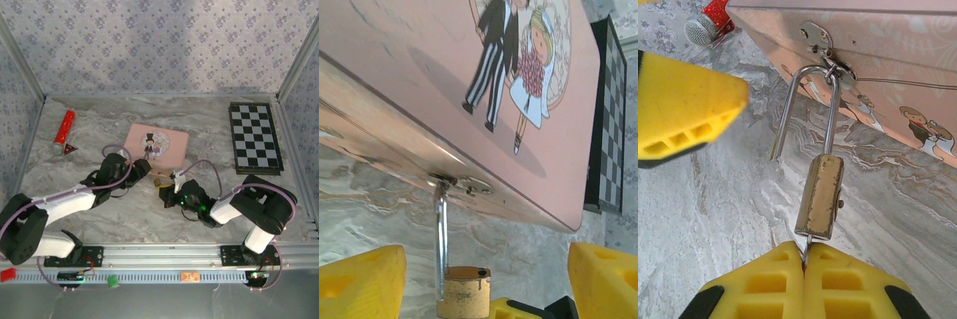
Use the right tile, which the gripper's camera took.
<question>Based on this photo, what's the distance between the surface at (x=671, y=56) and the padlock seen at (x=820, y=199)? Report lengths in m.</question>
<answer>A straight line from the surface at (x=671, y=56) to the padlock seen at (x=820, y=199) would be 0.630 m long.</answer>
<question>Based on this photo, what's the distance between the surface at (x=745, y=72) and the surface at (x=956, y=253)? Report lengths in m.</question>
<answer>A straight line from the surface at (x=745, y=72) to the surface at (x=956, y=253) would be 0.292 m long.</answer>
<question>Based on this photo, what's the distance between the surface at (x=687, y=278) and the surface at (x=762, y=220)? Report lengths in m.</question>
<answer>A straight line from the surface at (x=687, y=278) to the surface at (x=762, y=220) would be 0.073 m long.</answer>
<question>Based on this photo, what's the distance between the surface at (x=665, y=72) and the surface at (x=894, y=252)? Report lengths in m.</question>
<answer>A straight line from the surface at (x=665, y=72) to the surface at (x=894, y=252) would be 0.145 m long.</answer>
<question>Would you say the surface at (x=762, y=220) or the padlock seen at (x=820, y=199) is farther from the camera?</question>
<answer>Between the surface at (x=762, y=220) and the padlock seen at (x=820, y=199), the greater distance from the camera belongs to the surface at (x=762, y=220).</answer>
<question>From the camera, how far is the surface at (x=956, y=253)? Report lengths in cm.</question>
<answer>Seen from the camera, the surface at (x=956, y=253) lies at a depth of 10.7 cm.</answer>
